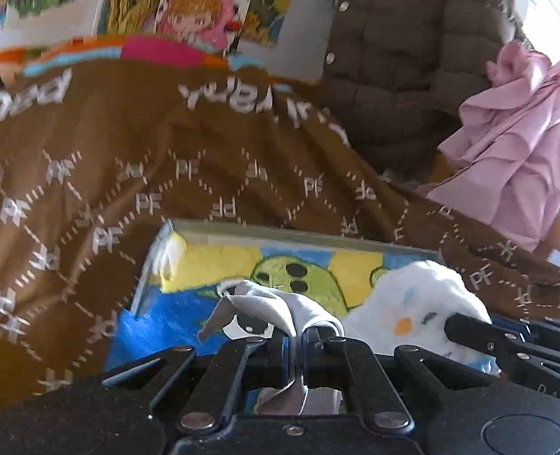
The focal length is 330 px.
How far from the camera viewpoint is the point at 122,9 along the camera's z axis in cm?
66.8

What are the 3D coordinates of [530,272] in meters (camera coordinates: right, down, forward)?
(0.331, 0.055, 0.342)

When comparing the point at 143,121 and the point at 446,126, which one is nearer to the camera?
the point at 143,121

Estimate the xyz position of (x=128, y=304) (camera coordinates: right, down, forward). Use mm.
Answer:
(-150, 74, 293)

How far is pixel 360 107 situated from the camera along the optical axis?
0.65 metres

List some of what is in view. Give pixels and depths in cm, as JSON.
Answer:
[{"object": "pink garment", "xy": [533, 150], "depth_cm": 38.3}, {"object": "brown patterned bedspread", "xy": [71, 189], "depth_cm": 33.1}, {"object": "dark quilted jacket", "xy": [406, 53], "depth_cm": 58.8}, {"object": "grey-white cloth", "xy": [273, 306], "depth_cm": 13.1}]

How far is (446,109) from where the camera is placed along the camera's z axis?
528 mm

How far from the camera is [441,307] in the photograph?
17.7 cm

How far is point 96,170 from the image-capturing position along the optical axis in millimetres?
357

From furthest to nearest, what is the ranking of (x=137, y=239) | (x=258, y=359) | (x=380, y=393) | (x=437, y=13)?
(x=437, y=13)
(x=137, y=239)
(x=258, y=359)
(x=380, y=393)

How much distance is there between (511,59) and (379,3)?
0.32 metres

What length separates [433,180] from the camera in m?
0.61

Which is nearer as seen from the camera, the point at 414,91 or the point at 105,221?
the point at 105,221

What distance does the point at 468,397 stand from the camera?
0.06 meters

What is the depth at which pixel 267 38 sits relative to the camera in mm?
864

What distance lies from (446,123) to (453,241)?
27.5 cm

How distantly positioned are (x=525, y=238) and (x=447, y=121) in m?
0.29

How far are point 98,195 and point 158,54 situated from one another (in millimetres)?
295
